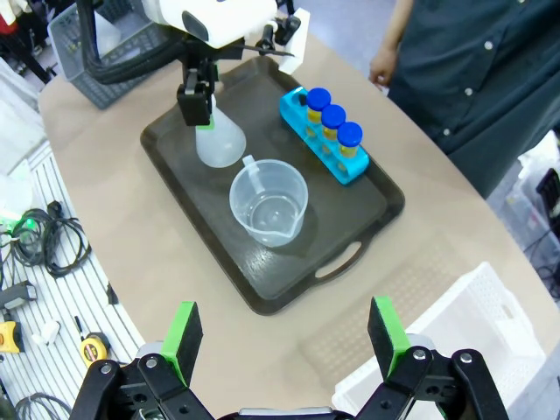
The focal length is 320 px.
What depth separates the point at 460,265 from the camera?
45.5 cm

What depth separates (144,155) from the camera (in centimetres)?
54.0

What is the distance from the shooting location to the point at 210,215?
49.6 centimetres

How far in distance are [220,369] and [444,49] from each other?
641 mm

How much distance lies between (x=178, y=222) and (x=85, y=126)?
1.077 ft

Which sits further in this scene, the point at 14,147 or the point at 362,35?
the point at 362,35

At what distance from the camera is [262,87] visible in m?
0.560

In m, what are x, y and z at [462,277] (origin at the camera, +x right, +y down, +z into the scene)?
(0.283, 0.096, 0.432)

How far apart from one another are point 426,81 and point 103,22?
724mm

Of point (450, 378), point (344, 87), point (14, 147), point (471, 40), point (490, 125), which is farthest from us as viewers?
point (14, 147)

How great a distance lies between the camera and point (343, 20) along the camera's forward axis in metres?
1.769

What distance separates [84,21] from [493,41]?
21.72 inches

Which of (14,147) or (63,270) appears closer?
(63,270)

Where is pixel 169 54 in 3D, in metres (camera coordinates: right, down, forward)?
(-0.103, -0.149, 0.255)

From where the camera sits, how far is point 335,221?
0.483 meters

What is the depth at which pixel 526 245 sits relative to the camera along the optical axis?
1.256 meters

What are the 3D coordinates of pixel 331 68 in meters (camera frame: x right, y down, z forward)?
(0.099, -0.288, 0.570)

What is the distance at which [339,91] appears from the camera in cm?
55.3

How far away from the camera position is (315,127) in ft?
1.527

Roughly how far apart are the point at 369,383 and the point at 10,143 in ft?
3.587

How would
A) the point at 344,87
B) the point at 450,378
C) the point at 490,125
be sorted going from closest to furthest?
the point at 450,378, the point at 490,125, the point at 344,87

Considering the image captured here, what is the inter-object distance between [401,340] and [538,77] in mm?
475

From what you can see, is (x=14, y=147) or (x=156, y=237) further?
(x=14, y=147)
